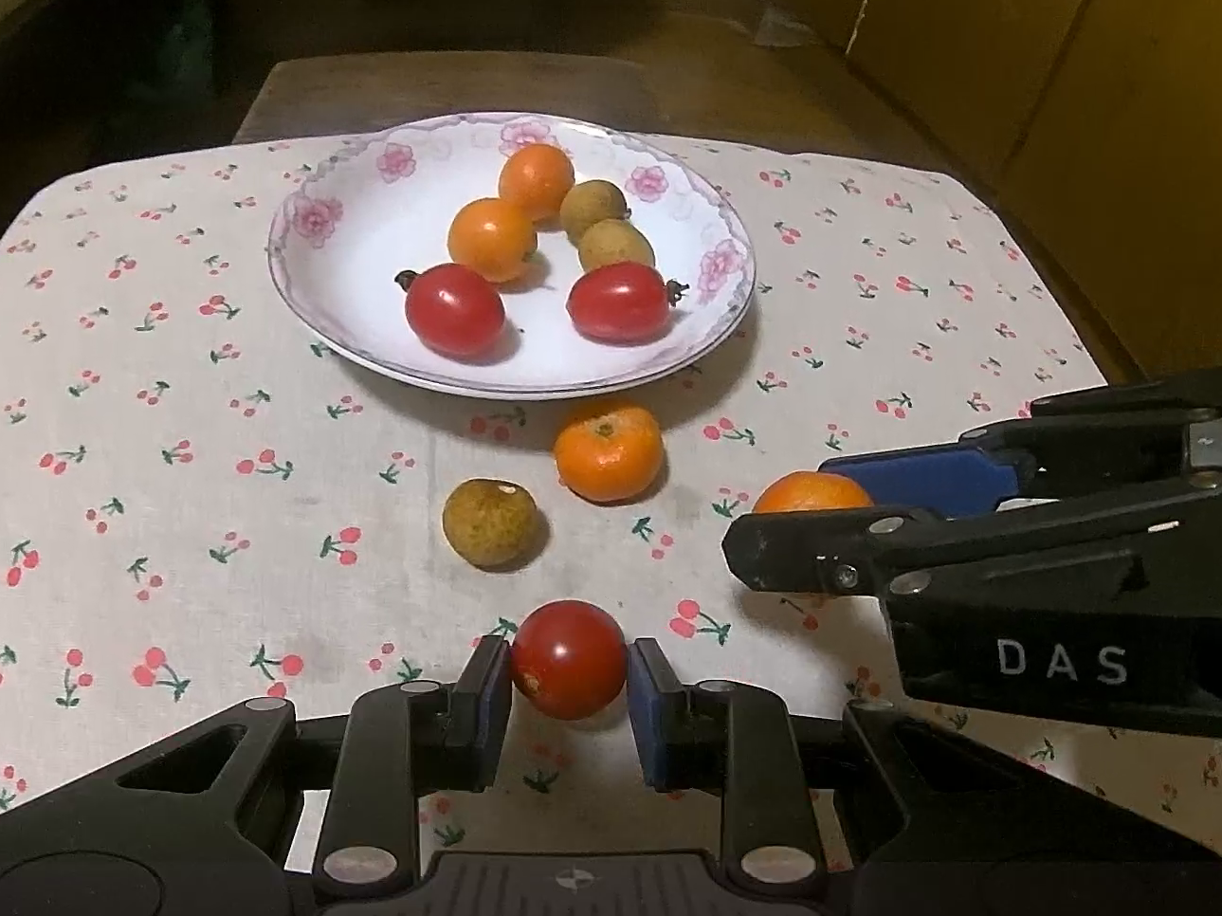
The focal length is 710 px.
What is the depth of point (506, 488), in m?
0.201
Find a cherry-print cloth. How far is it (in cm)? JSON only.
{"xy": [136, 509], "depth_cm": 19.9}
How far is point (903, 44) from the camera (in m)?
0.817
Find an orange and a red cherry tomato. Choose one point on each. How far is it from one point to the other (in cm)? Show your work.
Orange: at (610, 449), depth: about 21.4 cm
Red cherry tomato: at (567, 647), depth: about 14.6 cm
Difference in the image plane: about 4.7 cm
Depth difference = 21.4 - 14.6 = 6.8 cm
Total distance = sqrt(difference in the image plane^2 + depth difference^2) = sqrt(4.7^2 + 6.8^2) = 8.3 cm
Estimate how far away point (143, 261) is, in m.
0.267
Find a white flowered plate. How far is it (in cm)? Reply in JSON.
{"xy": [377, 206], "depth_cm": 28.2}
